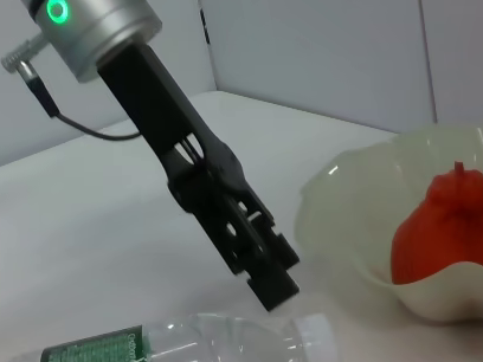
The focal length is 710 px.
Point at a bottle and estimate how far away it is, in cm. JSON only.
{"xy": [205, 351], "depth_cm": 36.6}
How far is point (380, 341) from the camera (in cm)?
41.5
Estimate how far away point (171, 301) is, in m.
0.51
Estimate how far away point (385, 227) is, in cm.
50.1
